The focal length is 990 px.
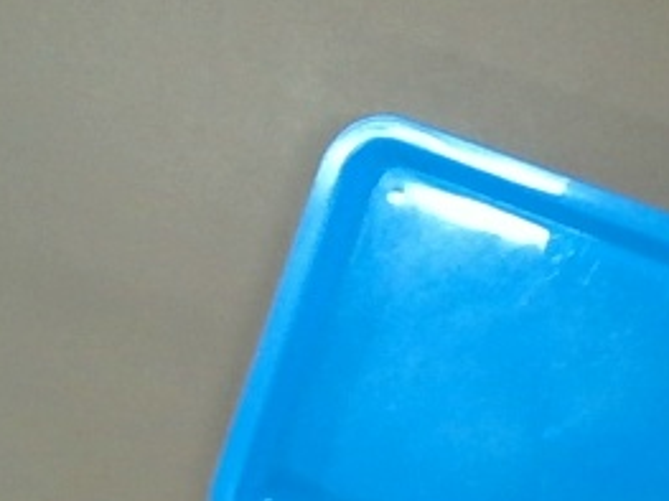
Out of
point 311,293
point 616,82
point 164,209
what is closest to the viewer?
point 616,82

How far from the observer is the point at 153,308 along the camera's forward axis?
60.6 cm

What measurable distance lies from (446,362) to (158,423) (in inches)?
7.15

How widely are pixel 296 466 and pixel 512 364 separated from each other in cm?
14.1

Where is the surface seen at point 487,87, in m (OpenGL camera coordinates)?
(0.084, 0.088, -0.544)

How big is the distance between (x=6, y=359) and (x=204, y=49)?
0.746ft

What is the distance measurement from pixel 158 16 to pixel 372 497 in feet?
1.002

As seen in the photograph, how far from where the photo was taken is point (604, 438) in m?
0.518

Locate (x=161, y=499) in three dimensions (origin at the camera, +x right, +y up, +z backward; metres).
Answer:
(-0.104, -0.152, -0.603)

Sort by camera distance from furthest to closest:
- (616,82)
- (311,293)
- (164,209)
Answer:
(164,209), (311,293), (616,82)

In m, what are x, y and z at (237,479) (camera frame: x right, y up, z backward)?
(-0.054, -0.130, -0.560)

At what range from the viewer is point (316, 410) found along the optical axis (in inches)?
22.47

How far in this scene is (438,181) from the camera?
1.799 feet

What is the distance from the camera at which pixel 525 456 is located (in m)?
0.531

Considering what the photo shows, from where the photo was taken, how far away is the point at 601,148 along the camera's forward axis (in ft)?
1.717

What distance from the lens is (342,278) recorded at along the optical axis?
22.31 inches

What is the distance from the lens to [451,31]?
0.551 meters

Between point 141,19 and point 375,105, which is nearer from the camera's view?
point 375,105

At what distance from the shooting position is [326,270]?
0.558 m

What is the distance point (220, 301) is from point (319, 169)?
98 mm

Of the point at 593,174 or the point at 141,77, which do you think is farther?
the point at 141,77

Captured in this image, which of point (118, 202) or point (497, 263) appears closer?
point (497, 263)

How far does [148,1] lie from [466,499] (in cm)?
34.2
